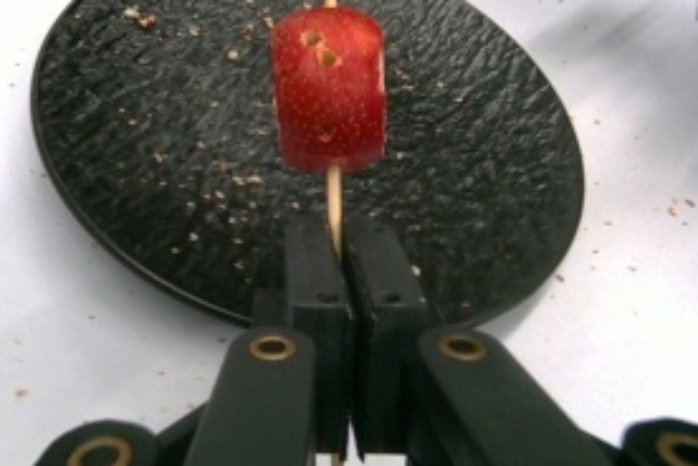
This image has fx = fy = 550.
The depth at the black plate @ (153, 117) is 0.201 meters.
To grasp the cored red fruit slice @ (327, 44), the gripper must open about 0.018 meters.
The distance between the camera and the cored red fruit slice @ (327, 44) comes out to 0.088 meters.
